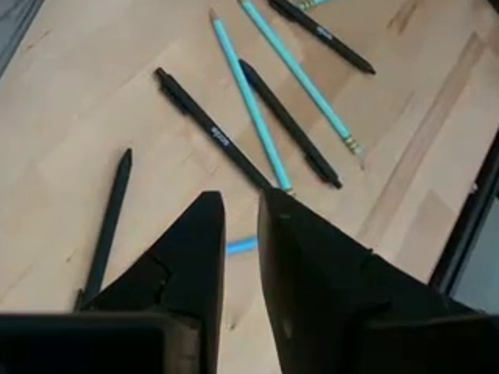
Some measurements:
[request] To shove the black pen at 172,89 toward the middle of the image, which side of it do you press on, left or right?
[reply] left
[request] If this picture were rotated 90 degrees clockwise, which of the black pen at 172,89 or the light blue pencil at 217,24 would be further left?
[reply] the black pen
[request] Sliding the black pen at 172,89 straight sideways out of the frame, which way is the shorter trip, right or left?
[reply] left
